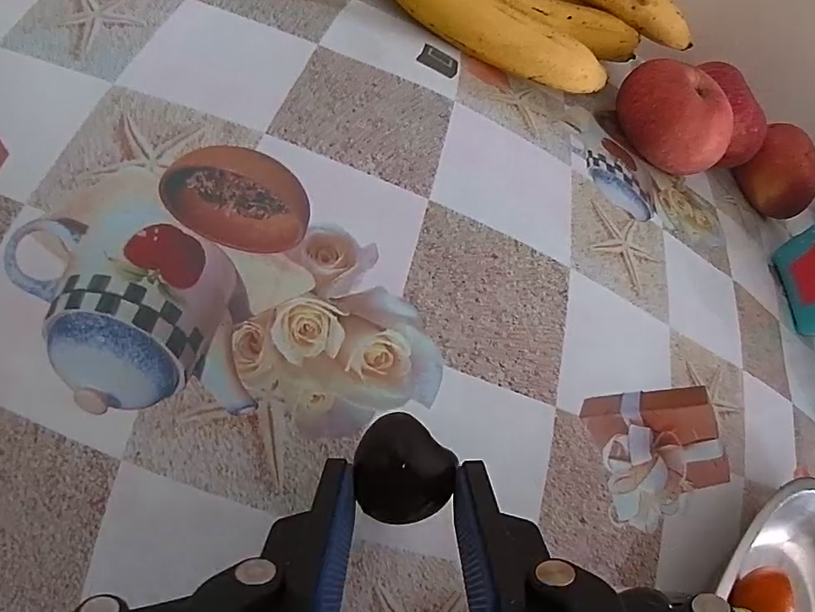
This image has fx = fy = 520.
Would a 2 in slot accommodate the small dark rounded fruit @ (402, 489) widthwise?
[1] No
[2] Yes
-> 2
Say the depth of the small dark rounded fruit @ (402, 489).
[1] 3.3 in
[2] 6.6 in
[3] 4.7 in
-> 3
